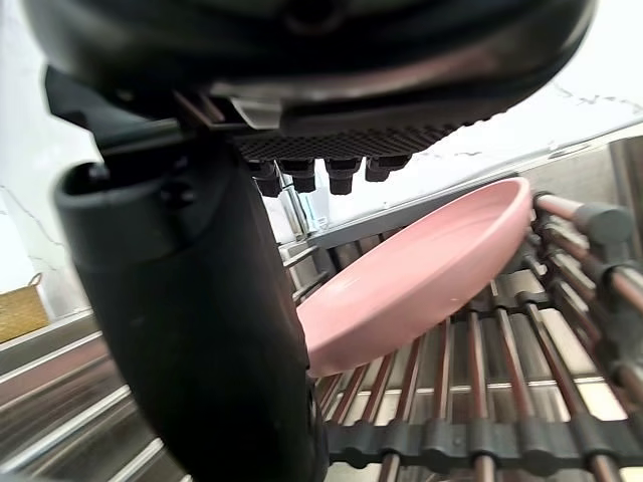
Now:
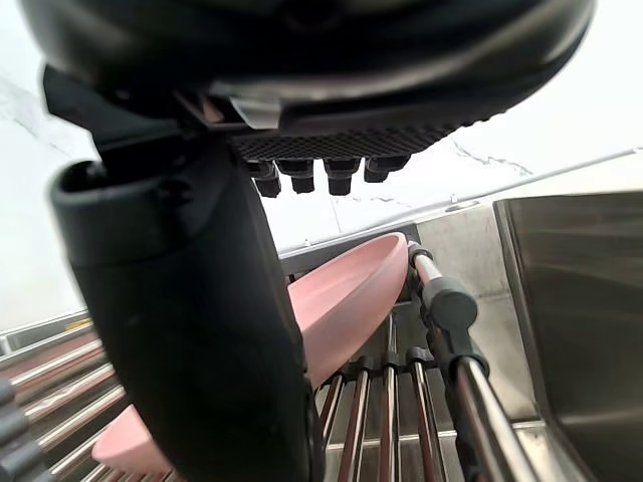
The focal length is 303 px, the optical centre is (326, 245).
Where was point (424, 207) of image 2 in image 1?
[517, 158]
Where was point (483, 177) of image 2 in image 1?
[588, 119]
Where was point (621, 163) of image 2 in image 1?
out of view
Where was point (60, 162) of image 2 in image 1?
hidden
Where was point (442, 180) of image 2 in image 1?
[539, 126]
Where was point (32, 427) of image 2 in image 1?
hidden
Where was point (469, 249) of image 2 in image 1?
[579, 195]
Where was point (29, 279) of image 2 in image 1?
hidden
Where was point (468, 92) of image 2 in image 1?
on the gripper
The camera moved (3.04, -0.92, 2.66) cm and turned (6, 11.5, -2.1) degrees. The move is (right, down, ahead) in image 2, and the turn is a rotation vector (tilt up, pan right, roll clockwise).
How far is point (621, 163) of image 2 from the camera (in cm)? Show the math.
Match in image 1: out of view, so can't triangulate
Estimated depth ≈ 34.2 cm
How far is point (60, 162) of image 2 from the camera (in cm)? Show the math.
Match in image 1: hidden, so can't triangulate
Estimated depth ≈ 53.0 cm
